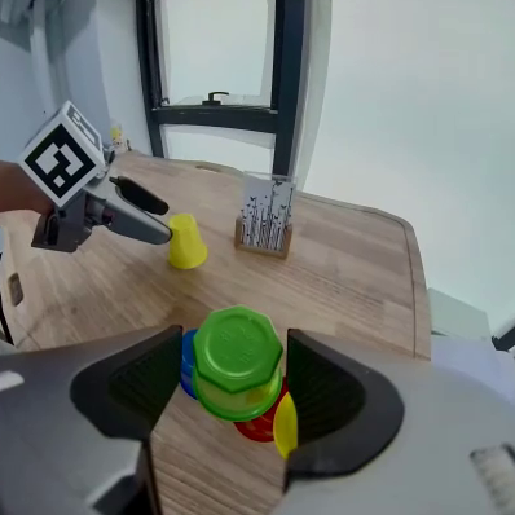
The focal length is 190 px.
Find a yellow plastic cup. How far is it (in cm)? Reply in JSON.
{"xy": [186, 249], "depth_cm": 32.1}
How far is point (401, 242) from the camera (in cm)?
38.4
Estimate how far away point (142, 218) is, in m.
0.220
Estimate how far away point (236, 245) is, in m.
0.375
